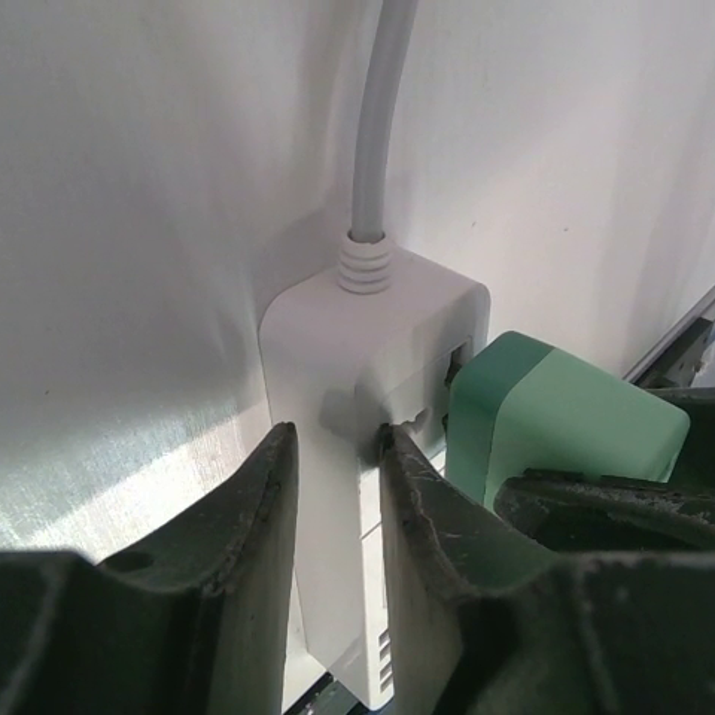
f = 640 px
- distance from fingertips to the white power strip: 2.7cm
